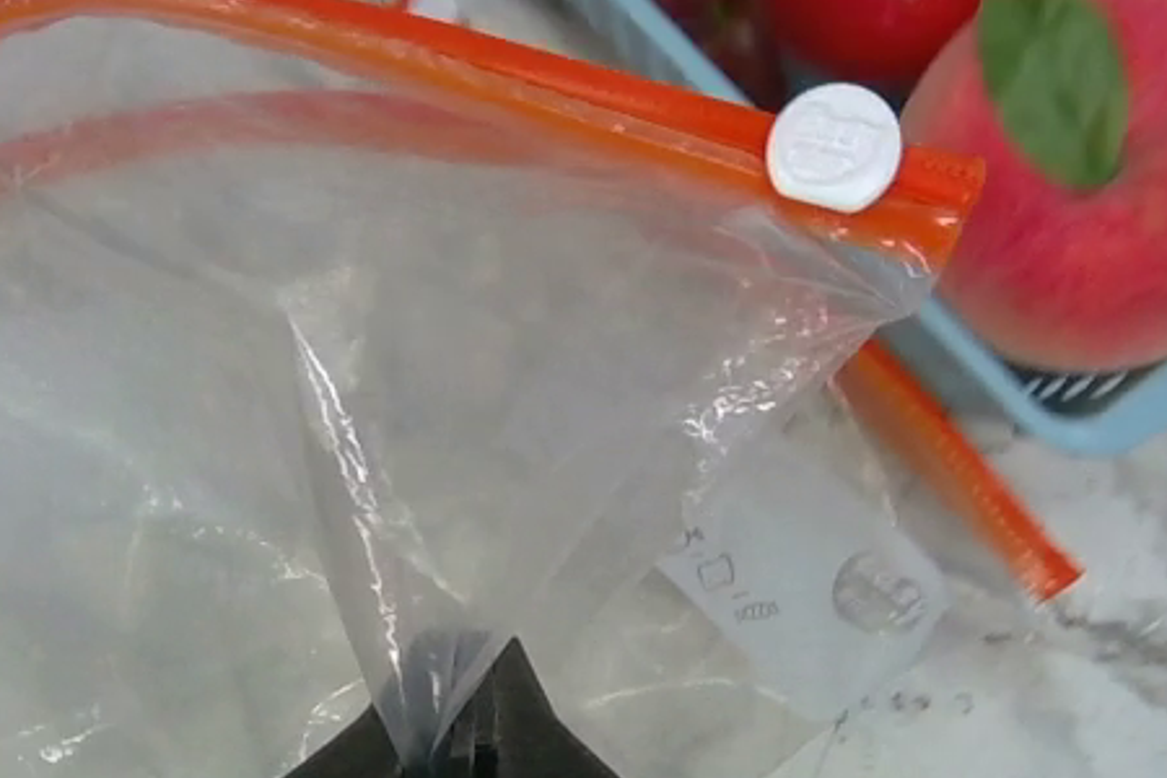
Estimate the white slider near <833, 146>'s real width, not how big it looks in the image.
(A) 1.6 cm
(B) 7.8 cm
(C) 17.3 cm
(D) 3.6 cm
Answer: A
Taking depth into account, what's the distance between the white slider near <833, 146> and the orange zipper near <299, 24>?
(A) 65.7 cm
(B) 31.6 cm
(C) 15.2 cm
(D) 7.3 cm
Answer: D
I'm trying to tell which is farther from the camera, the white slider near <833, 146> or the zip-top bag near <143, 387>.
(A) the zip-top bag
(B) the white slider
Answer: A
